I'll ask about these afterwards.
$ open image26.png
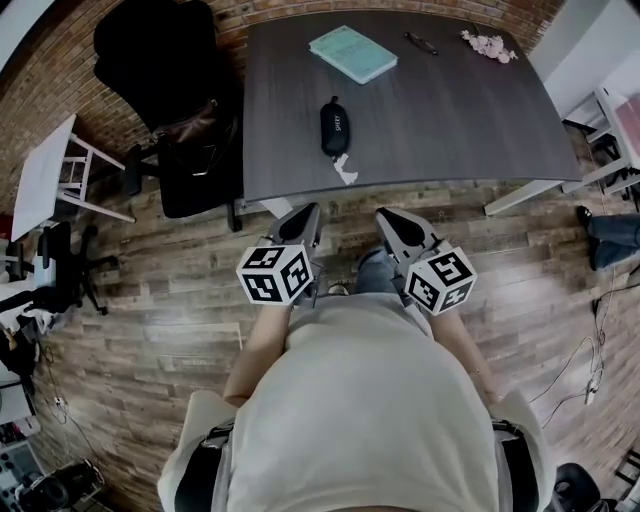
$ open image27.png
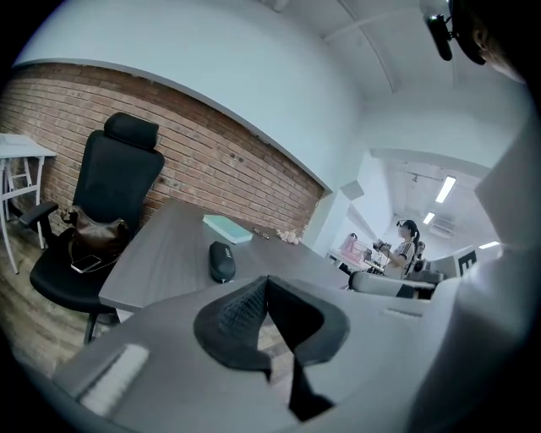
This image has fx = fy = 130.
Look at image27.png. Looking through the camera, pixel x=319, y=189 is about fifty-eight inches away.
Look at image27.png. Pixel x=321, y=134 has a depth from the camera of forty-two inches.
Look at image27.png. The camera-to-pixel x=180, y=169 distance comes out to twenty-nine inches.
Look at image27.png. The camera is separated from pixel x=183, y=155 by twenty-eight inches.
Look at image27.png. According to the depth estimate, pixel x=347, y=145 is fifty-two inches from the camera.
